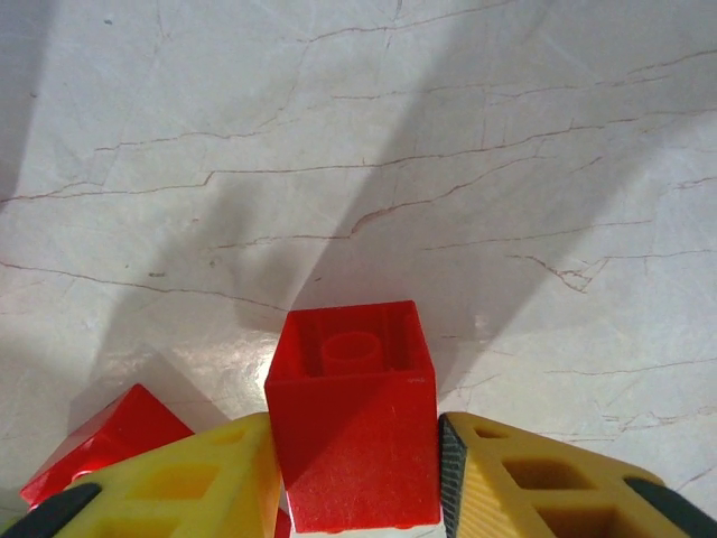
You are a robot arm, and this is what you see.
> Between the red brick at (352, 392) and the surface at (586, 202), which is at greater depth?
the surface at (586, 202)
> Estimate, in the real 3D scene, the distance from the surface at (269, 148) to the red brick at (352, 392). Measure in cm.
about 5.5 cm
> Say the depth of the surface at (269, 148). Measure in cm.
about 9.7 cm
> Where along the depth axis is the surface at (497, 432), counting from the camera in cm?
about 7.9 cm
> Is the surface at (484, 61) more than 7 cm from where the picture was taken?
yes
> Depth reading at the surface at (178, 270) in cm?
about 10.7 cm
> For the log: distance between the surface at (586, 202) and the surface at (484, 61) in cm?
about 3.9 cm
